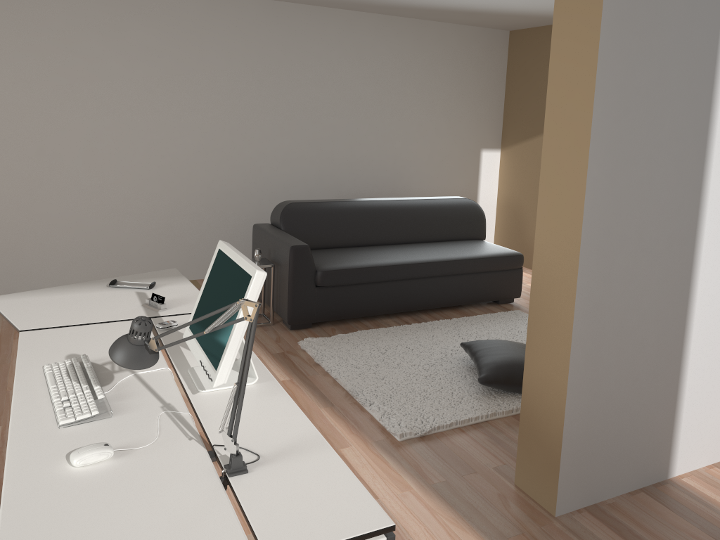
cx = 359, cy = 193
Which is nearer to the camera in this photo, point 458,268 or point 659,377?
point 659,377

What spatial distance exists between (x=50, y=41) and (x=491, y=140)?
4597 mm

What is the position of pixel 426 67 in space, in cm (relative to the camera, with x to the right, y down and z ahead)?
(71, -134, 662)

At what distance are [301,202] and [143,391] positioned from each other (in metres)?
3.32

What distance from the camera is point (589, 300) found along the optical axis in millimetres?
2473

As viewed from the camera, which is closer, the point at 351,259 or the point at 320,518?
the point at 320,518

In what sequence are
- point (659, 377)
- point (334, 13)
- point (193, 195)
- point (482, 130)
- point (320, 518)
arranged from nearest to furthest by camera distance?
point (320, 518) < point (659, 377) < point (193, 195) < point (334, 13) < point (482, 130)

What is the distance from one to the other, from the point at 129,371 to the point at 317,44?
4.43m

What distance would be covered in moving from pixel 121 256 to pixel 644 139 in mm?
4488

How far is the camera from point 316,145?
617cm

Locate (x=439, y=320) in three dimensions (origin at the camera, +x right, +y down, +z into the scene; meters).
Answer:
(0.62, 1.00, 4.84)

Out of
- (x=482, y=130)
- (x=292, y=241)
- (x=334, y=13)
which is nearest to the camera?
(x=292, y=241)

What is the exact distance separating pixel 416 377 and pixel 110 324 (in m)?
1.92

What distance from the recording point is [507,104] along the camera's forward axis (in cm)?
711

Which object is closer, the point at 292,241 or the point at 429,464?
the point at 429,464

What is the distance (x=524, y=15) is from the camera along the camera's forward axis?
596cm

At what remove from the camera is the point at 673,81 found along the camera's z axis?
252cm

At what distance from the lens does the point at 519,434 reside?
274cm

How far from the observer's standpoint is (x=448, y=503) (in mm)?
2611

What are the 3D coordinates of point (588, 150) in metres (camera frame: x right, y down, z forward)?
(0.87, -0.16, 2.37)

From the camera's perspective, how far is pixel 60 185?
5.18 m

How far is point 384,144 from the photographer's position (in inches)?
257

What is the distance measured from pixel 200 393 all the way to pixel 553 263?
4.79 feet
